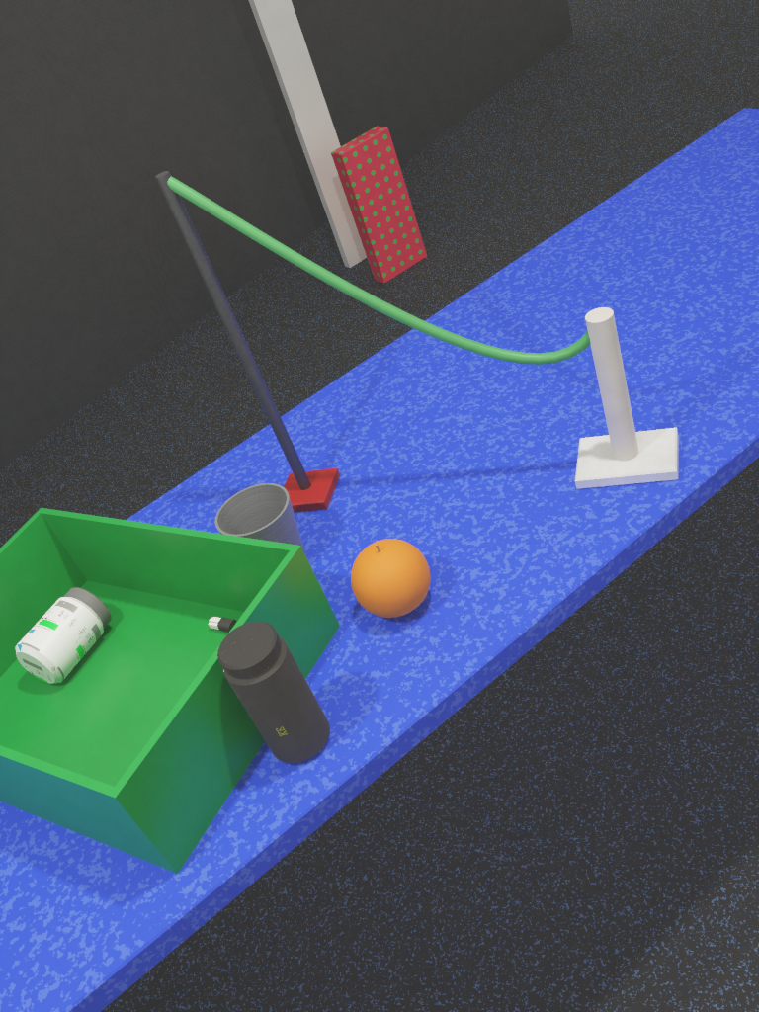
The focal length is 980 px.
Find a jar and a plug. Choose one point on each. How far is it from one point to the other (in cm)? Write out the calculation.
Jar: pixel (274, 692), depth ~ 85.7 cm
Plug: pixel (221, 624), depth ~ 108.4 cm
Gap across the image ~ 8.9 cm
Depth gap = 108.4 - 85.7 = 22.7 cm
Distance = sqrt(gap across the image**2 + depth gap**2) = sqrt(8.9**2 + 22.7**2) = 24.4 cm
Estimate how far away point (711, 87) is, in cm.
414.0
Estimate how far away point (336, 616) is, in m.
1.060
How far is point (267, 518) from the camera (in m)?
1.145
